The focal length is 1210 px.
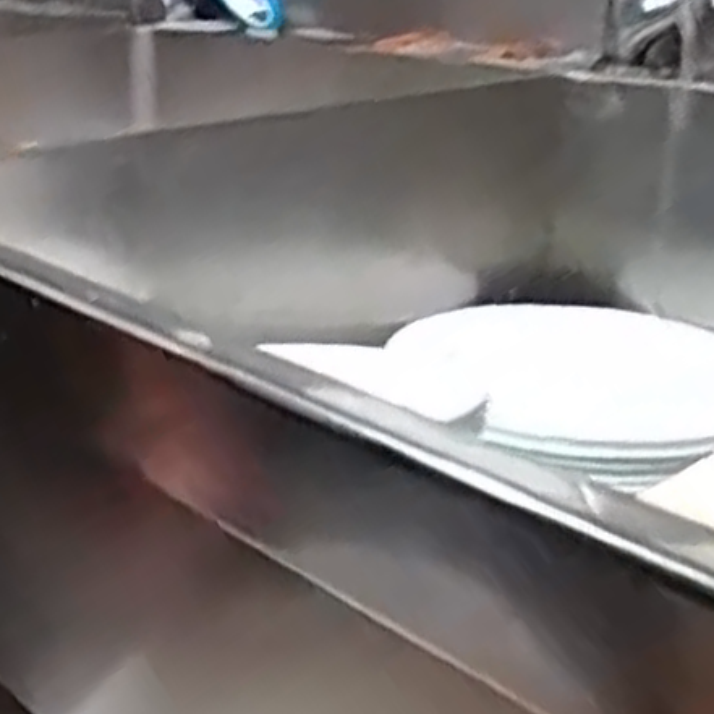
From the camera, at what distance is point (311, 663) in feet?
1.40

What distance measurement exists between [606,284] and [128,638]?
56.2 centimetres

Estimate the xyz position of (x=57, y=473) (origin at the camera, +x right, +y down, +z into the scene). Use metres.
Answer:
(-0.130, 0.051, 0.510)

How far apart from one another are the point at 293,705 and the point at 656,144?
1.631 feet

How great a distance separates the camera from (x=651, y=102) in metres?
0.79

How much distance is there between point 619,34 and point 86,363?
53.1 centimetres

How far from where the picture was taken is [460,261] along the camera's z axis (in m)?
0.92

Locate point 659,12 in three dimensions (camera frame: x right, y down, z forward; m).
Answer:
(0.199, -0.231, 0.860)

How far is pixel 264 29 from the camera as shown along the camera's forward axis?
115.6 cm

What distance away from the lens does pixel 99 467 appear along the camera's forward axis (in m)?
0.50

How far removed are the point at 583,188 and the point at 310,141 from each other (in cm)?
28.4

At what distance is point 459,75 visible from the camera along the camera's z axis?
994mm

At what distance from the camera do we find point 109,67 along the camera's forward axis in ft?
4.18

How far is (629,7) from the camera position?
2.889ft

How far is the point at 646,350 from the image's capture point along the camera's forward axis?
0.84 metres

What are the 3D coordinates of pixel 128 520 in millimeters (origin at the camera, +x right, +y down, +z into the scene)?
(-94, 67, 486)
